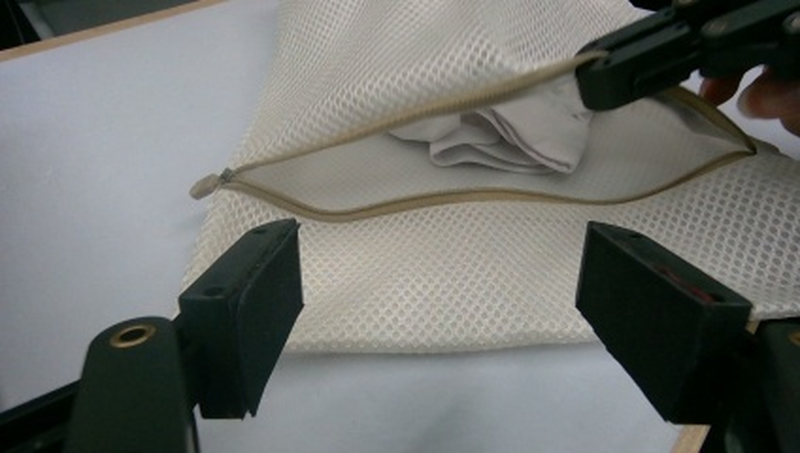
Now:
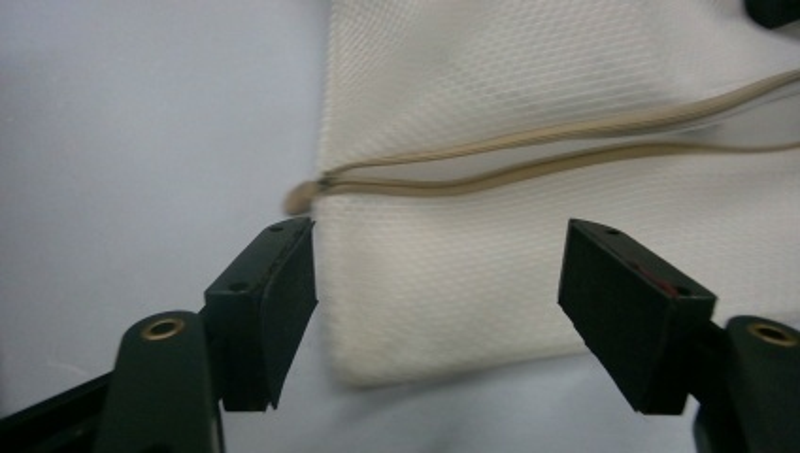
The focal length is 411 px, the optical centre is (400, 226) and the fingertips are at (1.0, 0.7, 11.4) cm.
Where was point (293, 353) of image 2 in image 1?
[275, 359]
